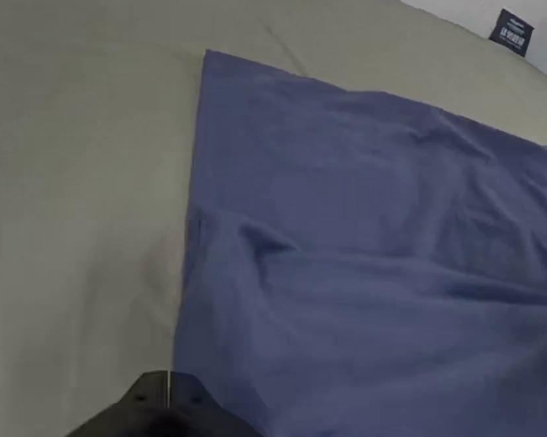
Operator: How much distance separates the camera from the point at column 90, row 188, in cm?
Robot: 21 centimeters
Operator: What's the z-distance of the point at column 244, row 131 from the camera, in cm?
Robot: 28 centimeters
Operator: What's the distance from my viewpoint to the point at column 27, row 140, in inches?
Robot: 8 inches
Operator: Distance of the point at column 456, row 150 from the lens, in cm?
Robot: 36 centimeters
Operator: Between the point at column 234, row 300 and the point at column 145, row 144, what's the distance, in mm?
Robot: 129 millimeters
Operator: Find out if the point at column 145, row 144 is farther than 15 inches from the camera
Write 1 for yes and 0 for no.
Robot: 0
